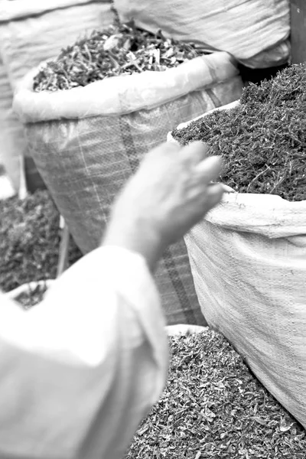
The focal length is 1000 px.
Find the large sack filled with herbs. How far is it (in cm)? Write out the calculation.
Pixel: (119, 128)
Edges: (115, 24), (170, 323)
Size in the image = √((170 - 115)² + (323 - 24)²) = 304 px
True size ≈ 70.0 cm
Distance = focal length · true size / size in the image = 1000 · 70.0 / 304 = 230.3 cm
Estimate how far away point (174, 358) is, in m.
2.018
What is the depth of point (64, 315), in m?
1.316
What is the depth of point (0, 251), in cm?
298.3
